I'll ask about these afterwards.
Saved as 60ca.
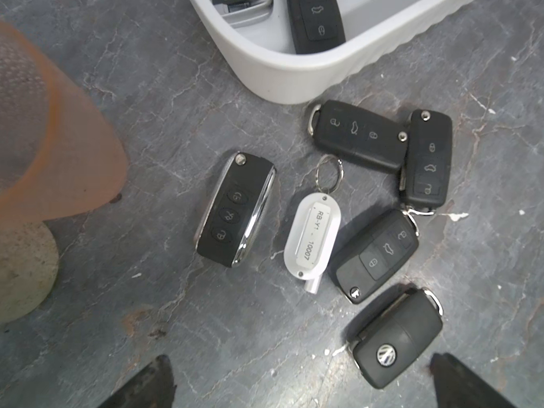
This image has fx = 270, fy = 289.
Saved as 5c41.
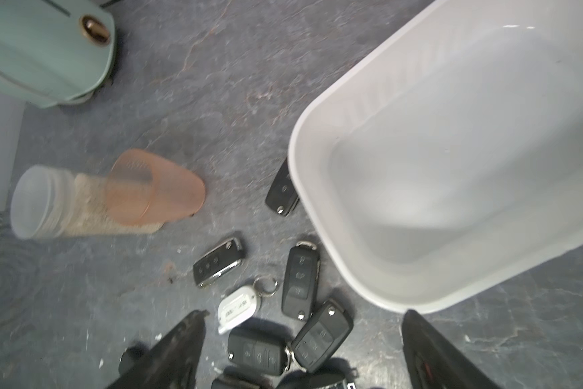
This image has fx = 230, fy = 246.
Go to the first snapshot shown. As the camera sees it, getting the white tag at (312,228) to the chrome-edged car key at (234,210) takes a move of 47 mm left, 11 mm up and 14 mm back.
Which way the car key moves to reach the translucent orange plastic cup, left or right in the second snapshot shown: left.
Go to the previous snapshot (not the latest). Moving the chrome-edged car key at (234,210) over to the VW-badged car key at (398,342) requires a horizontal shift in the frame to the right.
